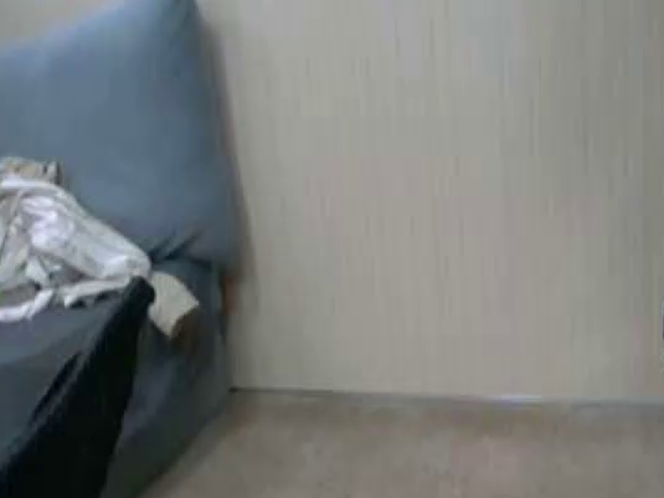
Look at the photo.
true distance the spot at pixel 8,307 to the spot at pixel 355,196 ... 25.1 inches.
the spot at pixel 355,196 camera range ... 47.0 inches.
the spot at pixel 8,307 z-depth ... 42.4 inches.
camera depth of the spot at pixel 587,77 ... 39.2 inches.
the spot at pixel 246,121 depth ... 49.6 inches.
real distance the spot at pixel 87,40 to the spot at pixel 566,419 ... 41.1 inches.
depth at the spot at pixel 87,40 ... 47.8 inches.
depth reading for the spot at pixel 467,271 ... 44.6 inches.
